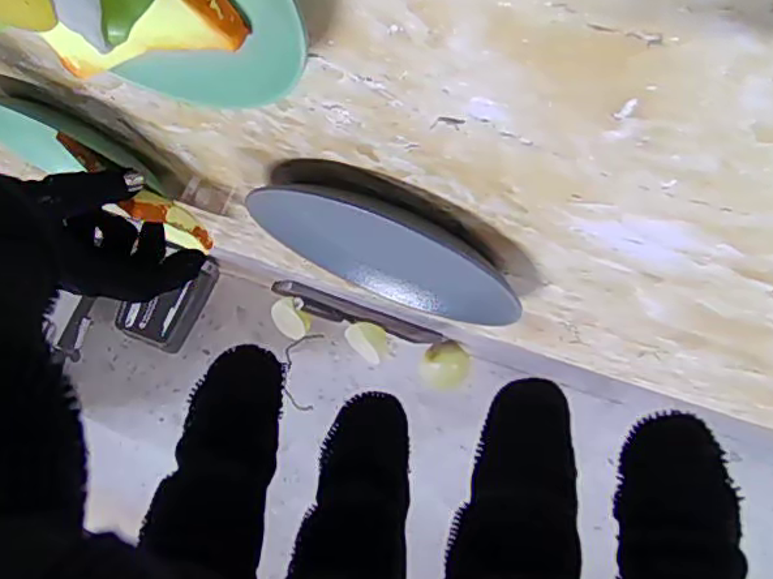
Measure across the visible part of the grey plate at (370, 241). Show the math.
Actual span: about 16.7 cm
Opposite edges: (251, 194), (520, 305)
Span in the image = sqrt((520 - 251)^2 + (305 - 194)^2) = 291 px
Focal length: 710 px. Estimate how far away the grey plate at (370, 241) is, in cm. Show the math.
Depth = focal length * actual span / span in the image = 710 * 16.7 / 291 = 40.7 cm
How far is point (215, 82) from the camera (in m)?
0.288
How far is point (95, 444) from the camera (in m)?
0.749
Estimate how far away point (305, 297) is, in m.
0.713
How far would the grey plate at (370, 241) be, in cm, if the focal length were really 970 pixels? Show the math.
Depth = focal length * actual span / span in the image = 970 * 16.7 / 291 = 55.7 cm
